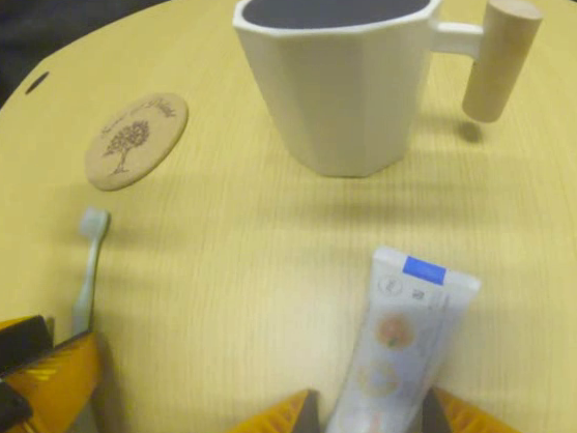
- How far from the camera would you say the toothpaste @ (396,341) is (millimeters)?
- about 118 millimeters
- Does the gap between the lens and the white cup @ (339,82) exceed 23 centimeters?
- no
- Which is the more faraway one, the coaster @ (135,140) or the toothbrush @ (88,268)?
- the coaster
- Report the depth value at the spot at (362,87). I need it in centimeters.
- about 11.3 centimeters
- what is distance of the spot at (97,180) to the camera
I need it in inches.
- about 8.9 inches
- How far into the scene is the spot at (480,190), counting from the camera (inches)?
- about 5.9 inches
